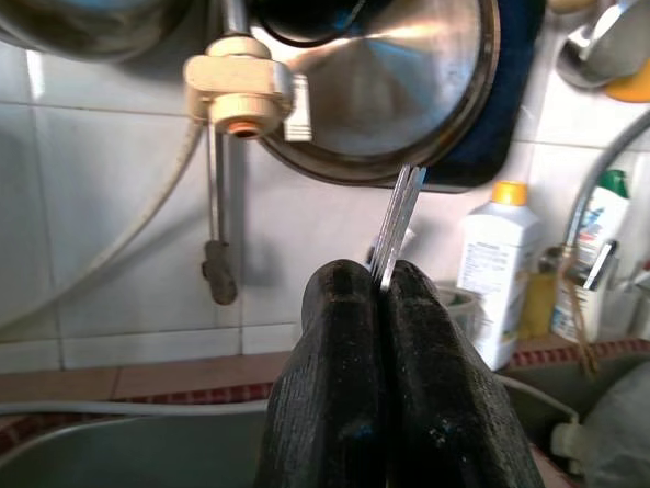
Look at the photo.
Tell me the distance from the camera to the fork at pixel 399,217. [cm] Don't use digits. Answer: nine centimetres
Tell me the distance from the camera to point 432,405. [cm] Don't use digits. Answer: six centimetres
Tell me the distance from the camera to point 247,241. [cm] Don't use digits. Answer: forty-nine centimetres
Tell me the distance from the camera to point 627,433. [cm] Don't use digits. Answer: fifty-four centimetres
